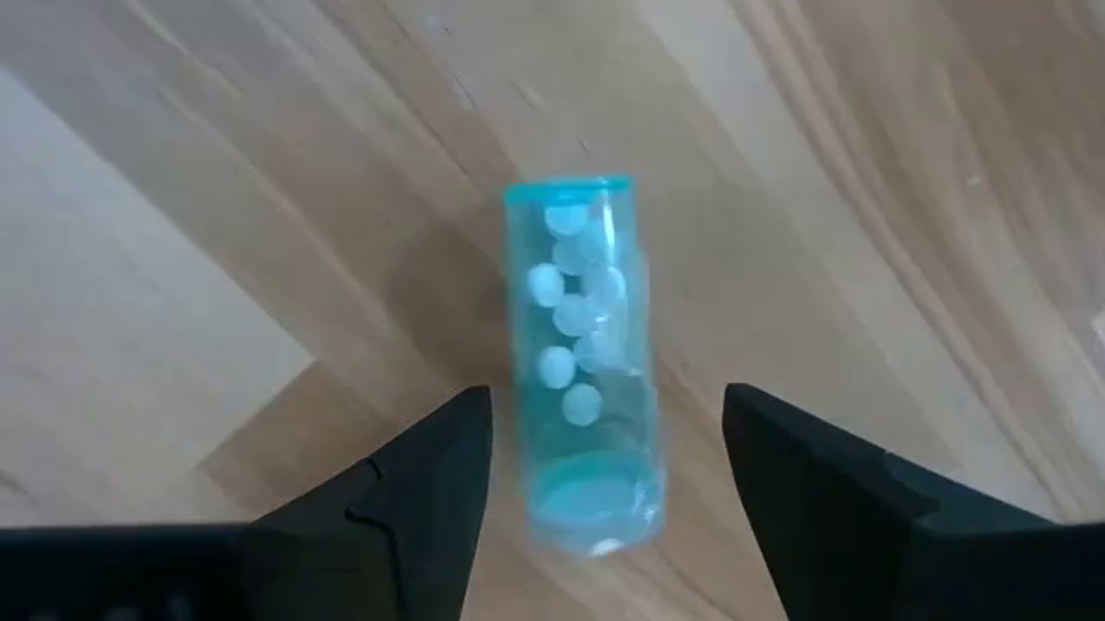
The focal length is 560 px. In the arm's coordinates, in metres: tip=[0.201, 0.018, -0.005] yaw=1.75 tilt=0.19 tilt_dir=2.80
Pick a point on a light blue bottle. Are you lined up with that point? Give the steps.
Light blue bottle: pixel (582, 406)
Spot straight below the gripper: (618, 407)
Error right in the image ≈ -0.008 m
Error up in the image ≈ 0.004 m
Image right, in the arm's axes = (cos(yaw), sin(yaw)) = (cos(1.75), sin(1.75)) = (-0.178, 0.984)
Image up, in the arm's axes = (-sin(yaw), cos(yaw)) = (-0.984, -0.178)
Move = error right × image right + error up × image up = -0.008 × (-0.178, 0.984) + 0.004 × (-0.984, -0.178) = (-0.003, -0.009) m
New position = tip + move = (0.201, 0.018) + (-0.003, -0.009) = (0.198, 0.009) m
Length of the move = √((-0.003)² + (-0.009)²) = 0.009 m
Lined up (within 0.02 m)? 0.009 < 0.02, so yes
